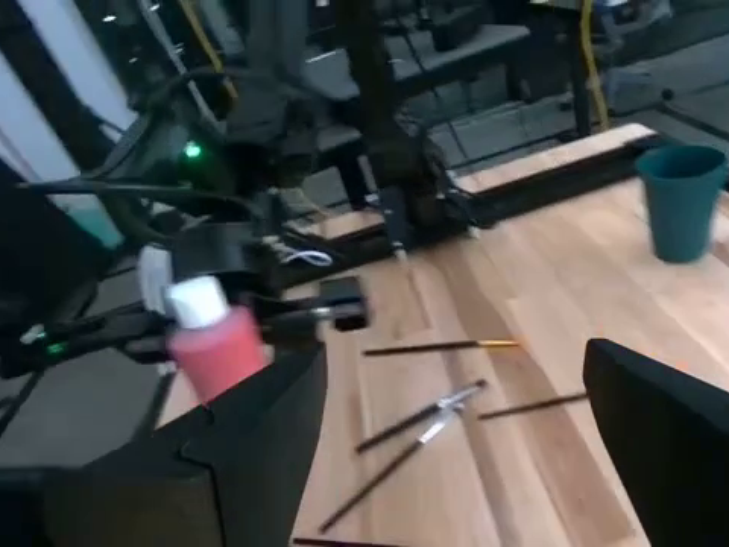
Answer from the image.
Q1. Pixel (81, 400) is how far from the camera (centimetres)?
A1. Somewhere near 221.3cm.

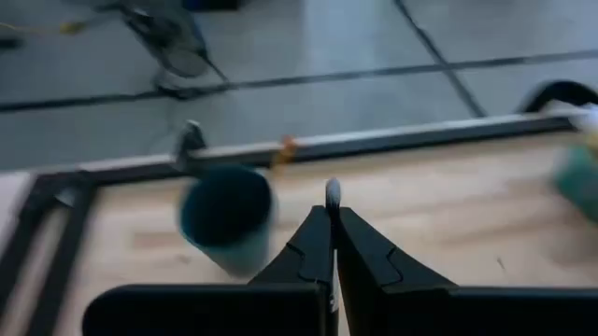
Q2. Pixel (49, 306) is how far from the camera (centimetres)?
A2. Somewhere near 29.5cm.

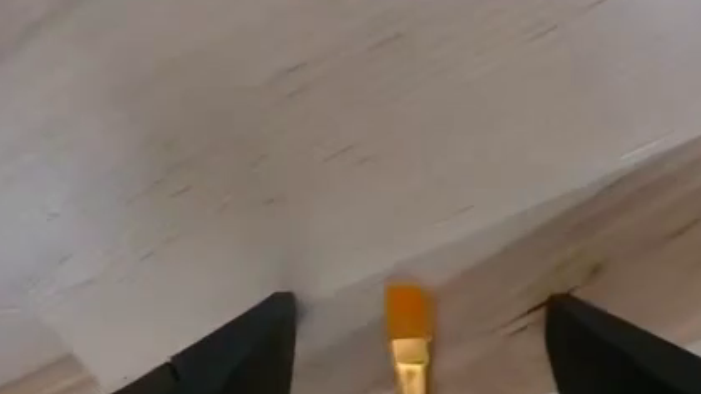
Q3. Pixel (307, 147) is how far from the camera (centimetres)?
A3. Somewhere near 9.6cm.

